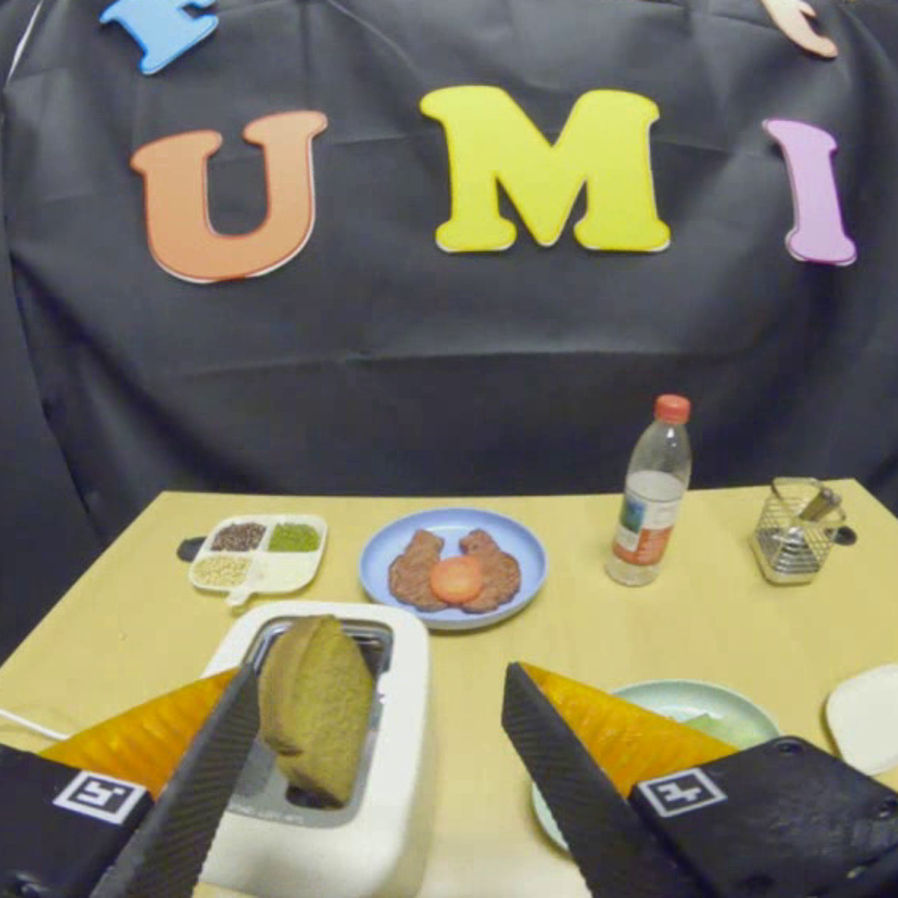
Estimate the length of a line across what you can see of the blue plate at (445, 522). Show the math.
Actual span: about 20.8 cm
Edges: (359, 569), (545, 569)
Apparent span = 545 - 359 = 186 px
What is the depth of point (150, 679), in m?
0.429
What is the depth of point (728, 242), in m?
0.615
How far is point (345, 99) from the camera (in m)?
0.610
